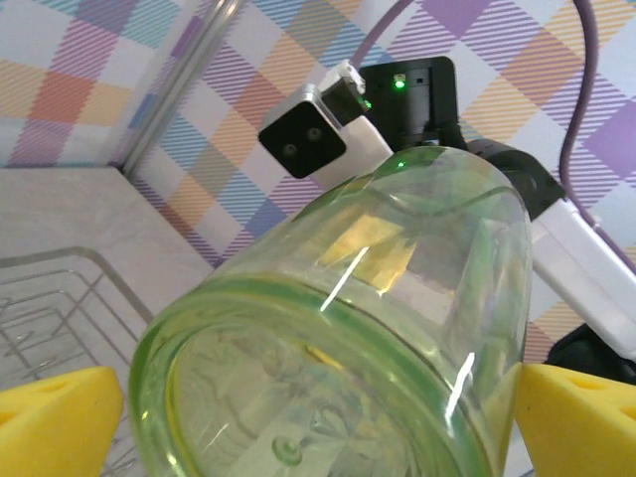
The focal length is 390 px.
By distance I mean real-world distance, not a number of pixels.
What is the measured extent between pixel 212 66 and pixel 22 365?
2.051ft

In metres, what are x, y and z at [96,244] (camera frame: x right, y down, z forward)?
(-0.342, 0.008, 0.615)

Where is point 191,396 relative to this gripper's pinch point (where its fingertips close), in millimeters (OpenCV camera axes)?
(-31, 4, 6)

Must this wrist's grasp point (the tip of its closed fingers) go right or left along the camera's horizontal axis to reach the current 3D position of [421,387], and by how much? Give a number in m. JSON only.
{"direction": "right", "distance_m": 0.019}

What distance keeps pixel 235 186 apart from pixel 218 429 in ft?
2.48

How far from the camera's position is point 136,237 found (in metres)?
0.69

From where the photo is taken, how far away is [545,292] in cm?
68.0

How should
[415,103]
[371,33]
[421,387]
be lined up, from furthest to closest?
[371,33], [415,103], [421,387]

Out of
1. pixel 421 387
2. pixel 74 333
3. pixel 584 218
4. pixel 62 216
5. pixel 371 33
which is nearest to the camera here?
pixel 421 387

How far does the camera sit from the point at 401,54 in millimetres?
679

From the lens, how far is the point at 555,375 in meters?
0.08

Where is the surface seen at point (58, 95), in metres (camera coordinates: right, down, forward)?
(-0.404, -0.229, 0.613)

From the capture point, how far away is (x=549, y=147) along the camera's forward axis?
2.110 ft

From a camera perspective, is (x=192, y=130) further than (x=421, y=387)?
Yes

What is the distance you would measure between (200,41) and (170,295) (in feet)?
1.62

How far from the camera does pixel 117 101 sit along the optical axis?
725 millimetres

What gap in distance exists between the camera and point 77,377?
8.2cm

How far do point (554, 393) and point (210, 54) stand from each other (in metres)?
0.84

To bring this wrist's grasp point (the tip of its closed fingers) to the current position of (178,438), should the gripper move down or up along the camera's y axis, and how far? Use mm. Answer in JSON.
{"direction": "down", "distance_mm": 17}

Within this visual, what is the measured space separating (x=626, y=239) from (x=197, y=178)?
80.8 centimetres

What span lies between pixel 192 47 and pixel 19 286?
53.6cm

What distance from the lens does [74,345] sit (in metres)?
0.47

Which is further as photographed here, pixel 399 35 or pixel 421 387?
pixel 399 35

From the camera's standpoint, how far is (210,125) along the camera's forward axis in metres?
0.82

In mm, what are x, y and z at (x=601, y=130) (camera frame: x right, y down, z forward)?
(462, -174, 617)

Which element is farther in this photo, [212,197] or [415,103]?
[212,197]

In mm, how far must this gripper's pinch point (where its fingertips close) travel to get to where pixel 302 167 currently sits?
166
